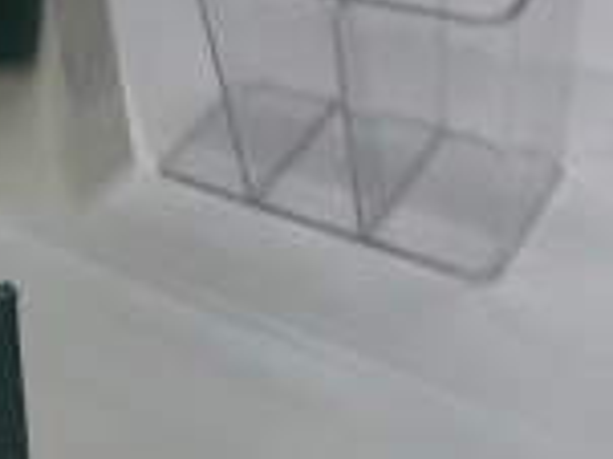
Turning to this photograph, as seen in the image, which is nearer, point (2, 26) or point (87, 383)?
point (2, 26)

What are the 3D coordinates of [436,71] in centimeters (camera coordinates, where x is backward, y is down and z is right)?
(-20.8, -3.6, 3.0)

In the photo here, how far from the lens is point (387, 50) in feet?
0.695

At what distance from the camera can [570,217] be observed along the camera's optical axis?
269mm

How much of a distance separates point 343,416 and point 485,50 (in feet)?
0.322

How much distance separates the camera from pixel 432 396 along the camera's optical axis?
231mm

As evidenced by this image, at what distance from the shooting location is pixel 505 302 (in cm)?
25.0

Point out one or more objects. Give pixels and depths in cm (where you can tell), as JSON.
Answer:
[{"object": "organiser", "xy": [371, 58], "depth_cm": 21.6}, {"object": "tube", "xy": [34, 79]}]

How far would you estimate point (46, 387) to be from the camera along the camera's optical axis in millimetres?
249

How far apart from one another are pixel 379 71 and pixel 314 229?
0.075m

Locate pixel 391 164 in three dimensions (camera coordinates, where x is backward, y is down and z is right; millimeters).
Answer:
(-239, -17, 23)

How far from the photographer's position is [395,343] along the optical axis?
0.802 ft

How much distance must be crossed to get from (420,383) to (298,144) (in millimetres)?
76

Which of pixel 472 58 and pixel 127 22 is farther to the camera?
pixel 127 22

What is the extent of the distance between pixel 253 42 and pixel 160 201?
8.5 centimetres

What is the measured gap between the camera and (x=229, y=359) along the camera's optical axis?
0.812ft

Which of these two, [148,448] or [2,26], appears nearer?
[2,26]

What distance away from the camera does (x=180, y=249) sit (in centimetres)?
28.2
